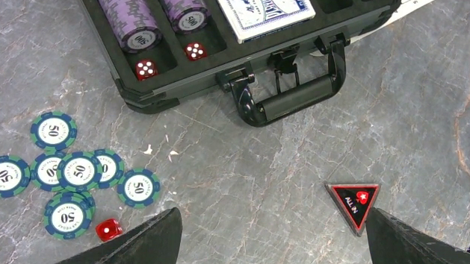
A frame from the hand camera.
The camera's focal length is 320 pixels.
What's the lateral misalignment of the case handle relative to the jaws (inches)? left: 0.6 inches
Robot, is the black-and-red triangular marker under 5 inches from your finger tips? (Y/N) N
how much further does the gripper need to advance to be level with the small die at (194, 49)
Report lengths in inches. 8.5 inches
From the fingertips, how far forward (along the gripper axis) is the case handle (inches)? 7.5 inches
How far is the small die at (194, 49) laterally from where the fingertips are (inches)? left: 3.1 inches
